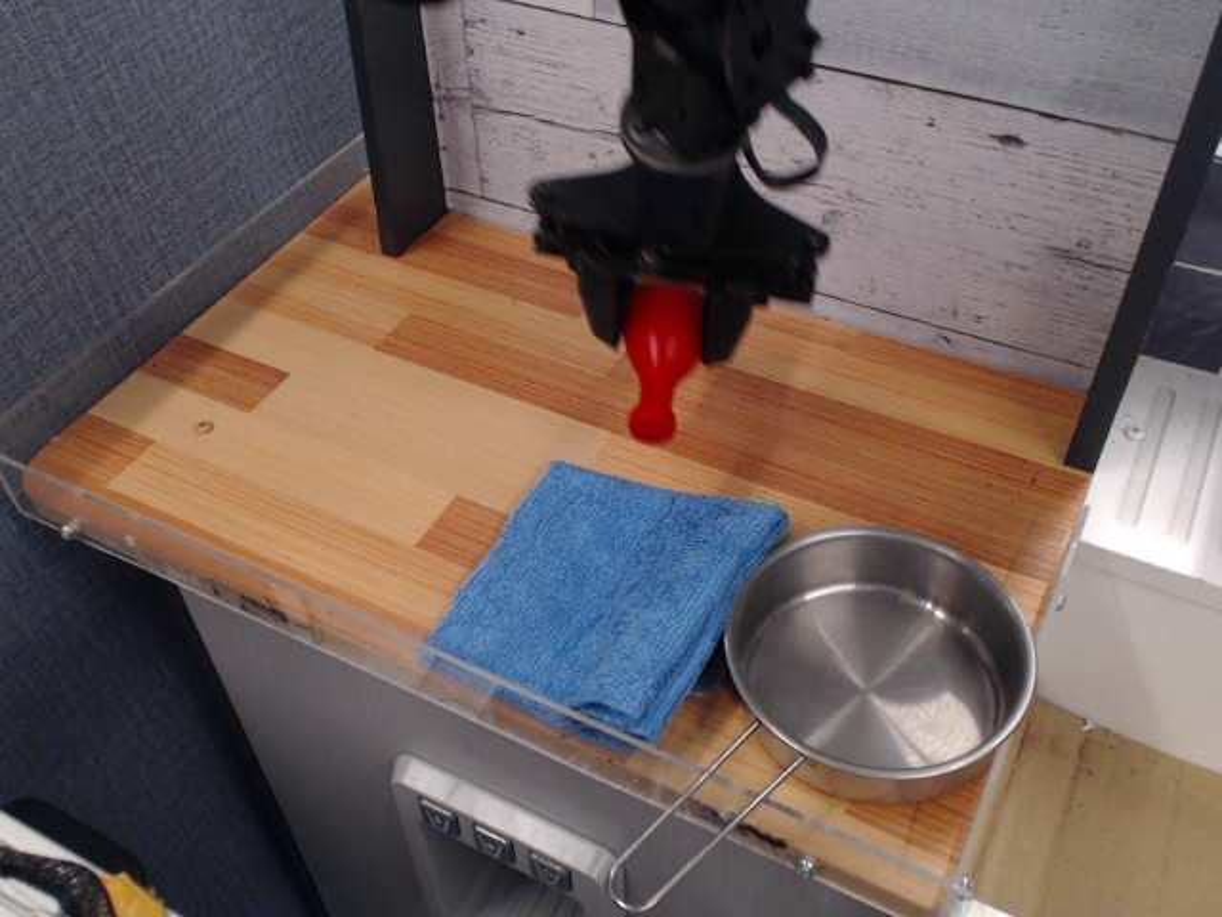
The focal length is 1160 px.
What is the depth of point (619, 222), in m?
0.390
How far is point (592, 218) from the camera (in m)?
0.391
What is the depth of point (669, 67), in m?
0.324
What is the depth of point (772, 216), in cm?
39.1
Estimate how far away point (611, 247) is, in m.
0.408
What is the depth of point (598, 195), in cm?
39.5
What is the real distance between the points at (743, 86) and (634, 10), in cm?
4.1
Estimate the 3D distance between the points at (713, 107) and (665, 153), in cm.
2.1
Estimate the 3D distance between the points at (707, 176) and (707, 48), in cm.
4.7
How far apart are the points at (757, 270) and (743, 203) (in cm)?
2.3
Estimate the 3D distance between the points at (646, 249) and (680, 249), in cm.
2.4
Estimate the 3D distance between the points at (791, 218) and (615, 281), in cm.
6.7
